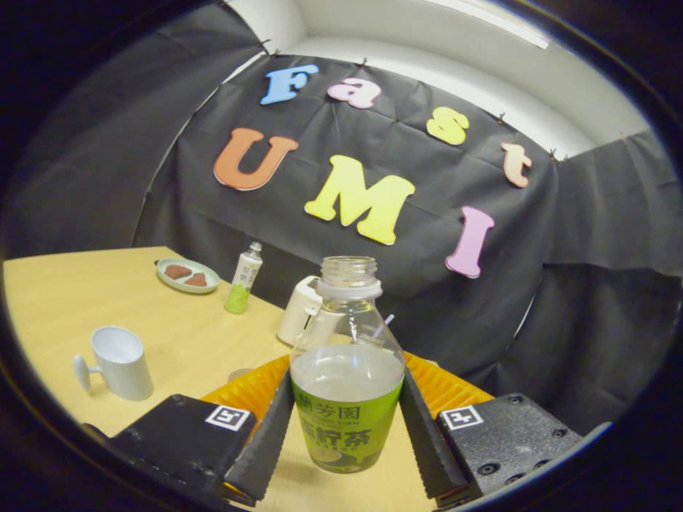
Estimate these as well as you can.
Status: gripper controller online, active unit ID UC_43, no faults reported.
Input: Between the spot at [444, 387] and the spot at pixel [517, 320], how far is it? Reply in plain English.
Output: 97.5 cm
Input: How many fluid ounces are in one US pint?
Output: There are 16 US fluid ounces in one US pint.
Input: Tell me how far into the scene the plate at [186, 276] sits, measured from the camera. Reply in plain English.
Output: Around 60.8 cm.
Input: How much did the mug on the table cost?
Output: The photo can't tell us the price of the mug.
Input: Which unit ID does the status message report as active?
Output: The active unit ID is UC_43.
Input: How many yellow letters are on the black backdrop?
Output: Two yellow letters
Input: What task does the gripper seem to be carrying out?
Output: Holding or moving a drink bottle
